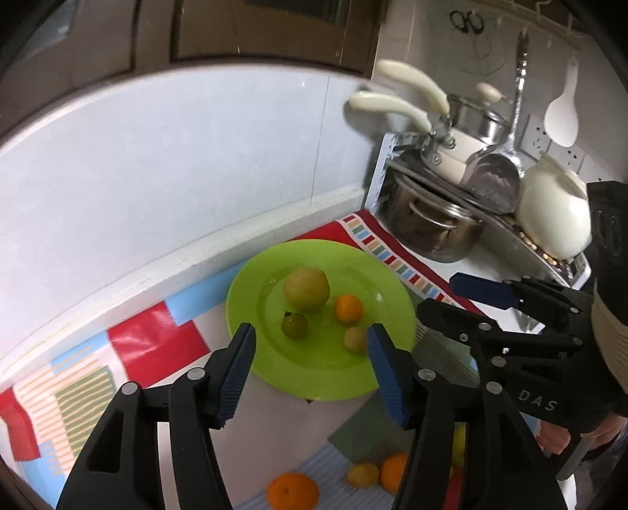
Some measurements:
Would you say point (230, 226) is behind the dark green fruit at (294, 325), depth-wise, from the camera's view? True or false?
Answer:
true
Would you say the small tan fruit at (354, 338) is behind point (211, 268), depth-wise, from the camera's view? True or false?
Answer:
false
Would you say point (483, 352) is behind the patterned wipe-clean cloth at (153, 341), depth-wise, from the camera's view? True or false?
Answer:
false
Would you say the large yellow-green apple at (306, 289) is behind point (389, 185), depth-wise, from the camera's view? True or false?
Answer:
false
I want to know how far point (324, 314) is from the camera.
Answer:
27.3 centimeters
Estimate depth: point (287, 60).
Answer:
23.6 centimeters
